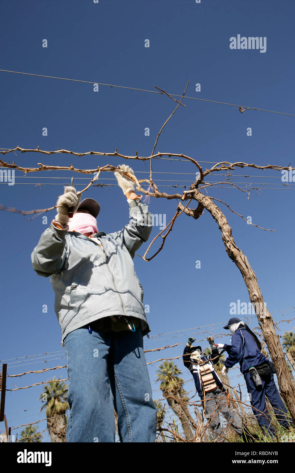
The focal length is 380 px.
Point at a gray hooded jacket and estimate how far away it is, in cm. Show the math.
Position in the image: (94, 271)
Edges: (54, 304), (151, 225)
Size in pixels = sqrt((151 - 54)**2 + (304 - 225)**2) = 125 px
Actual size ~ 70.0 cm
Depth = focal length * actual size / size in pixels = 380 * 70.0 / 125 = 212.8 cm
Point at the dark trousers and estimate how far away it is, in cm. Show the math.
Position in the image: (262, 404)
Edges: (248, 371), (273, 435)
Size in pixels = sqrt((273 - 248)**2 + (435 - 371)**2) = 69 px
Actual size ~ 73.2 cm
Depth = focal length * actual size / size in pixels = 380 * 73.2 / 69 = 403.1 cm
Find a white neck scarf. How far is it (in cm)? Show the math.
Position in the image: (82, 223)
Edges: (68, 221), (96, 225)
Size in pixels = sqrt((96 - 68)**2 + (225 - 221)**2) = 28 px
Actual size ~ 19.2 cm
Depth = focal length * actual size / size in pixels = 380 * 19.2 / 28 = 260.6 cm
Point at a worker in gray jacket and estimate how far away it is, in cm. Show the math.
Position in the image: (101, 316)
Edges: (88, 199), (112, 441)
Size in pixels = sqrt((112 - 88)**2 + (441 - 199)**2) = 243 px
Actual size ~ 130.1 cm
Depth = focal length * actual size / size in pixels = 380 * 130.1 / 243 = 203.4 cm
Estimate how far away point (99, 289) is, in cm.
208.4
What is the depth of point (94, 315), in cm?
195.1
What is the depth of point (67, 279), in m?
2.14
